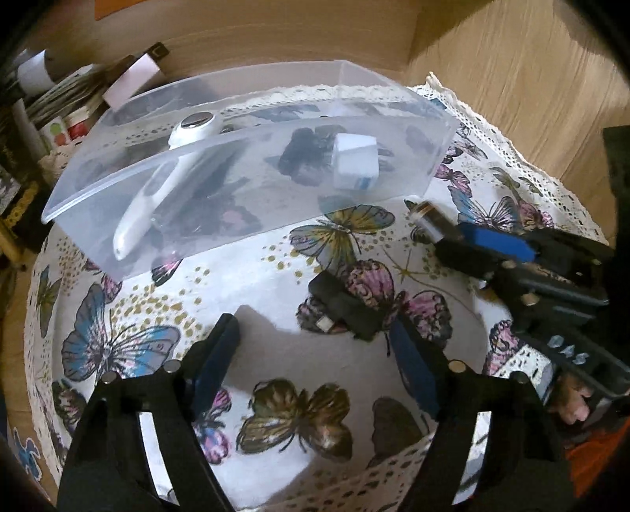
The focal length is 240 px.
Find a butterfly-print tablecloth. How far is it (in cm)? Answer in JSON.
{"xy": [276, 355], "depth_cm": 11.0}
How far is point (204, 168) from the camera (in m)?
0.093
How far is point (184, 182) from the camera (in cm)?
9.3
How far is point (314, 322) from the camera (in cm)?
12.2
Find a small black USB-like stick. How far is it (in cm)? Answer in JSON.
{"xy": [343, 307], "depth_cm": 12.4}
